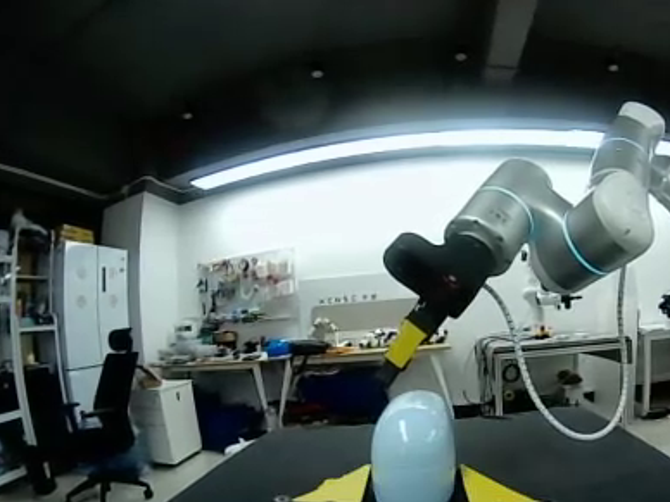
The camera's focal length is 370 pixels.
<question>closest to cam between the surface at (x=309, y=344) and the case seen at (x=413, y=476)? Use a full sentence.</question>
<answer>Depth-wise, of the surface at (x=309, y=344) and the case seen at (x=413, y=476), the nearer is the case seen at (x=413, y=476).</answer>
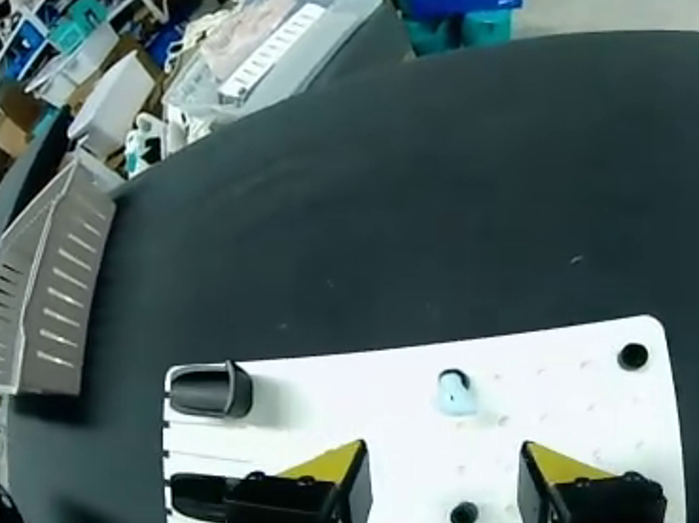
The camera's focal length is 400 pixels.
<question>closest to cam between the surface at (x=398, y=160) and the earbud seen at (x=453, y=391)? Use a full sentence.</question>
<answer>Depth-wise, of the surface at (x=398, y=160) and the earbud seen at (x=453, y=391), the nearer is the earbud seen at (x=453, y=391).</answer>
